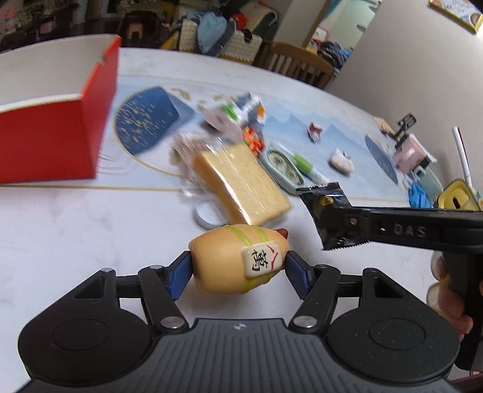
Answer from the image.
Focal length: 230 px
Operator: Length of the straight line joining the tan toy hot dog bun at (x=232, y=260) and the open red box at (x=54, y=133)? Use centimeters. A rough figure will do.
Robot: 20 cm
